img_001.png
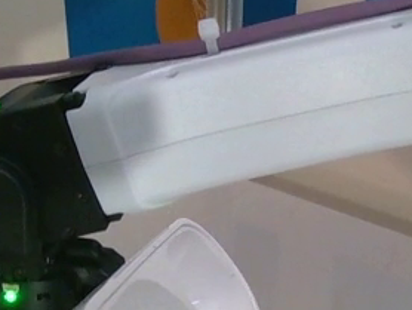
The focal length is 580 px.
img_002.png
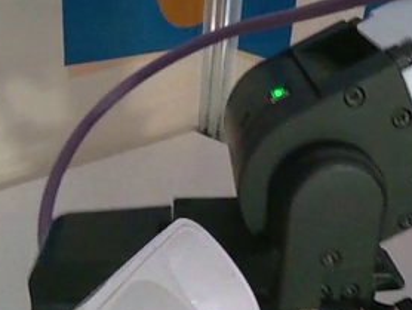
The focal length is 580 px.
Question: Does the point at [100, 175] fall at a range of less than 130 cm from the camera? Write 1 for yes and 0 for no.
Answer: 1

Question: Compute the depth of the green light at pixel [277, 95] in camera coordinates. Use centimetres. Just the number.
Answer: 19.6

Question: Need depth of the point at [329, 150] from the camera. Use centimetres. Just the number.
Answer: 17.5

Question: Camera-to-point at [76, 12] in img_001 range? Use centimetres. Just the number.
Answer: 76.8

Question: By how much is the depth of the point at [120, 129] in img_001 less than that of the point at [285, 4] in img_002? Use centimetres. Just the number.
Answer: 63.6

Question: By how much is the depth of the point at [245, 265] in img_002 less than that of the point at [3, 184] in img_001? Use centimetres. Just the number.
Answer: 4.2

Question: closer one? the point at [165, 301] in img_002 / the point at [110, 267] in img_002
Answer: point at [165, 301] in img_002

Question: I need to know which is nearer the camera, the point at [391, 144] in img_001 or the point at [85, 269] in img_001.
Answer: point at [391, 144] in img_001

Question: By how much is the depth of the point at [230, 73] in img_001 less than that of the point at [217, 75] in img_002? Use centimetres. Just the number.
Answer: 73.3

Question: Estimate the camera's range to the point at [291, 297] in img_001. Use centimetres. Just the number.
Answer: 61.2

